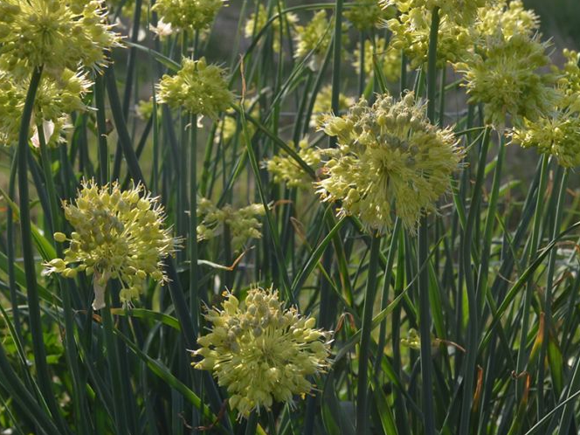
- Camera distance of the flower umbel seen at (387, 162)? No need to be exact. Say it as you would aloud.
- five hundred forty-one millimetres
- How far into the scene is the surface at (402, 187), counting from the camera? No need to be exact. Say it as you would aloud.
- five hundred forty-five millimetres
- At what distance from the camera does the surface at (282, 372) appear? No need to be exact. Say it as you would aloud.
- five hundred fifty-seven millimetres
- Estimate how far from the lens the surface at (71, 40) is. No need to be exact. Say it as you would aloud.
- five hundred thirty-five millimetres
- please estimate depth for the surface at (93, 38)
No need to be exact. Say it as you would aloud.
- five hundred thirty-nine millimetres
